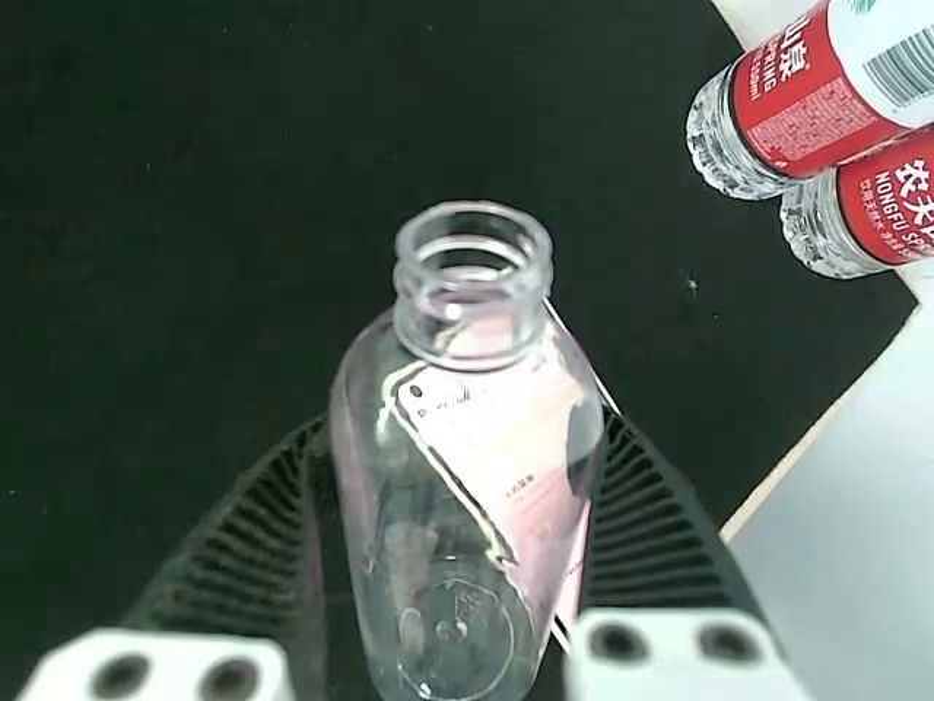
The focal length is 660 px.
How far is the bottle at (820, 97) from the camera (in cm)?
26.3
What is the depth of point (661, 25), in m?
0.32
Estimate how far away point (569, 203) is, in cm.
28.9
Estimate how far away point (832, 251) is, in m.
0.32
